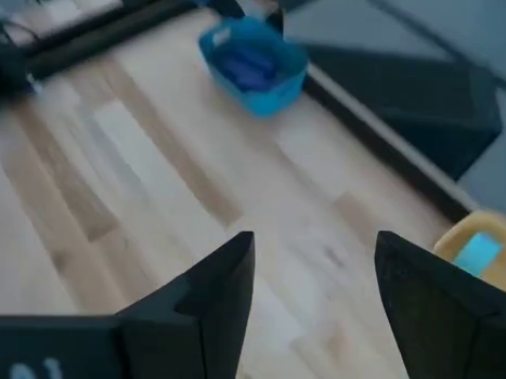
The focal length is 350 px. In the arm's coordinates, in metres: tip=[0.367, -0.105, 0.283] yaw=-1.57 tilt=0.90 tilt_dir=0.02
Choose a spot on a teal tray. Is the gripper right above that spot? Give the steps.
Teal tray: at (281, 88)
Where the gripper would land: (300, 353)
Gap right in the image ≈ -0.020 m
Gap up in the image ≈ 0.311 m
Image right, in the arm's axes = (cos(yaw), sin(yaw)) = (cos(-1.57), sin(-1.57)) = (0.001, -1.000)
Image up, in the arm's axes = (-sin(yaw), cos(yaw)) = (1.000, 0.001)
Move = gap right × image right + gap up × image up = -0.020 × (0.001, -1.000) + 0.311 × (1.000, 0.001) = (0.311, 0.020) m
Target = tip + move = (0.367, -0.105) + (0.311, 0.020) = (0.678, -0.085) m
Length of the move = √(0.311² + 0.020²) = 0.312 m
Lined up (within 0.02 m)? 0.312 ≥ 0.02, so no
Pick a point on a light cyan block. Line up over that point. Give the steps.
Light cyan block: at (479, 251)
Where the gripper would land: (300, 353)
Gap right in the image ≈ 0.198 m
Gap up in the image ≈ 0.098 m
Image right, in the arm's axes = (cos(yaw), sin(yaw)) = (cos(-1.57), sin(-1.57)) = (0.001, -1.000)
Image up, in the arm's axes = (-sin(yaw), cos(yaw)) = (1.000, 0.001)
Move = gap right × image right + gap up × image up = 0.198 × (0.001, -1.000) + 0.098 × (1.000, 0.001) = (0.098, -0.198) m
Target = tip + move = (0.367, -0.105) + (0.098, -0.198) = (0.465, -0.303) m
Length of the move = √(0.098² + (-0.198)²) = 0.221 m
Lined up before moving (within 0.02 m)? 0.221 ≥ 0.02, so no
